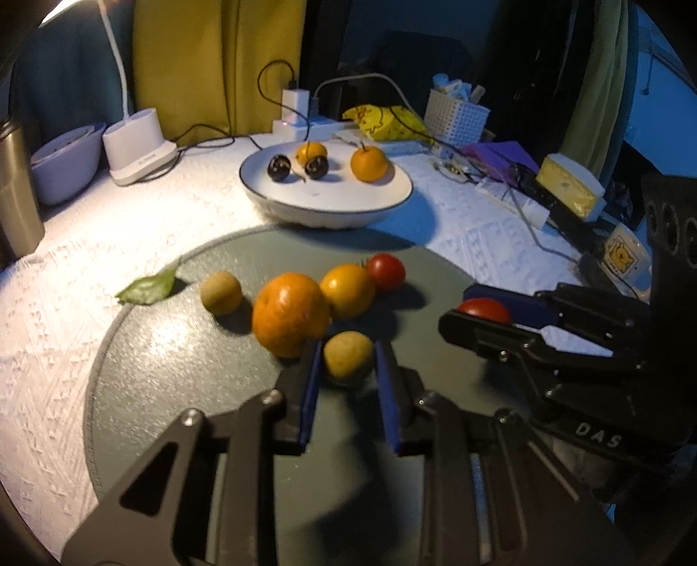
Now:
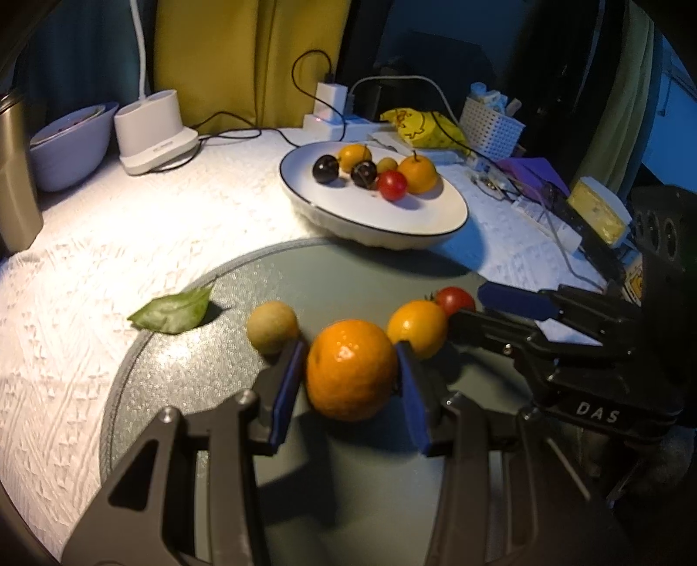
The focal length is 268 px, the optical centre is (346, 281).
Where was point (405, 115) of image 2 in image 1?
[365, 112]
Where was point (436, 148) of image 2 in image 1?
[397, 140]
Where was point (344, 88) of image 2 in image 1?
[306, 92]
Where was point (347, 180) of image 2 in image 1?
[301, 174]
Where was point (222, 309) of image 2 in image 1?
[186, 284]
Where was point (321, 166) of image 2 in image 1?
[272, 165]
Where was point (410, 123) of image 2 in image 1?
[370, 118]
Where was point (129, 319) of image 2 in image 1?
[116, 297]
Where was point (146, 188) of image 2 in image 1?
[132, 196]
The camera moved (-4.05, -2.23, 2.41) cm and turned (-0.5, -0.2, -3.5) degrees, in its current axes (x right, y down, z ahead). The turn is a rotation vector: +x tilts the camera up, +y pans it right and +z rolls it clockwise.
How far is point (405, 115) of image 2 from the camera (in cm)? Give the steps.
Same point in image 1: (365, 112)
Lens distortion: too large to triangulate
Depth ≈ 33.4 cm
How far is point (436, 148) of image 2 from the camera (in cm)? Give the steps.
Same point in image 1: (397, 140)
Lens distortion: too large to triangulate
Depth ≈ 35.7 cm
